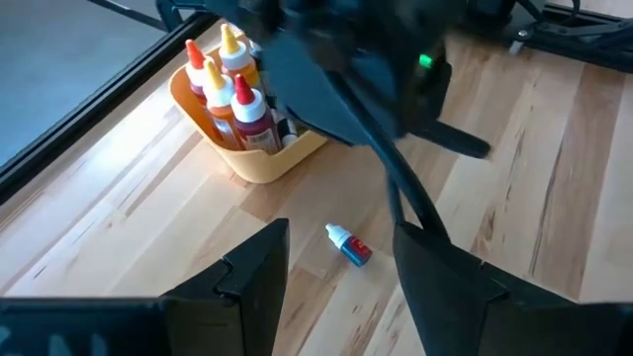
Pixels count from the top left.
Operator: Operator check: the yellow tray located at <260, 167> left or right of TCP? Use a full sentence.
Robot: With the gripper as reference, the yellow tray located at <260, 167> sits to the left.
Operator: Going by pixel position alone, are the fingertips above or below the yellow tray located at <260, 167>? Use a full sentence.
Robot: The fingertips appear below the yellow tray located at <260, 167> in the photo.
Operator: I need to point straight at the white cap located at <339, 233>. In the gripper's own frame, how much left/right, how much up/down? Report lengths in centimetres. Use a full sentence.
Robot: The in-plane displacement from the gripper axis to the white cap located at <339, 233> amounts to 0.9cm right and 9.1cm down.
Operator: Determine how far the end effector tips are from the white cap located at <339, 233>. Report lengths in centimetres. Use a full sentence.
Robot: From the end effector fingertips to the white cap located at <339, 233> it is 18.8cm.
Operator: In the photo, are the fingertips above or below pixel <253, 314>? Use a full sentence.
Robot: In the photo, the fingertips are above pixel <253, 314>.
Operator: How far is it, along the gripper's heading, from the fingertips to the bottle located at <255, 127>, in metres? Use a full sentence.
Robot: The bottle located at <255, 127> lies ahead of the gripper tips, along the gripper axis, by 0.185m.
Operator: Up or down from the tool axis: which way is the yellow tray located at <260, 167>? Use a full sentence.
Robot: In the gripper frame, the vertical direction toward the yellow tray located at <260, 167> is down.
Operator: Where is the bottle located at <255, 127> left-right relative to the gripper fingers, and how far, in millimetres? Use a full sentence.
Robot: In the left-right direction, the bottle located at <255, 127> is displaced from the claw by 66mm left.
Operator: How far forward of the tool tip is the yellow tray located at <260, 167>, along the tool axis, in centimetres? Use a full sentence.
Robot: The gripper's remaining advance to be level with the yellow tray located at <260, 167> is 19.2cm.
